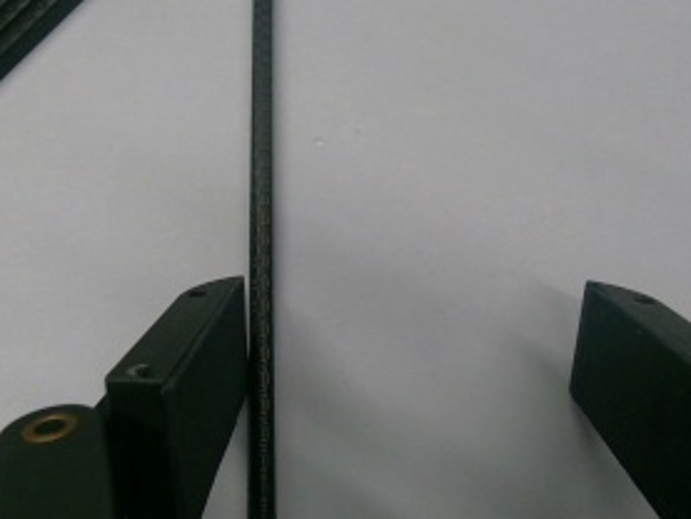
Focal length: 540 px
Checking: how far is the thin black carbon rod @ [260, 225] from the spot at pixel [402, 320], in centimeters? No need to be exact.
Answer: ~4 centimeters
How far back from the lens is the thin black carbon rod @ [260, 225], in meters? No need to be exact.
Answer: ~0.12 meters
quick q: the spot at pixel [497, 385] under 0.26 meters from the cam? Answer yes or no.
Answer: yes
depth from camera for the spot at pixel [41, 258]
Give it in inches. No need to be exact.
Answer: ~5 inches
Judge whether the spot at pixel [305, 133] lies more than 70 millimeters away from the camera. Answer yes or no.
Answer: yes
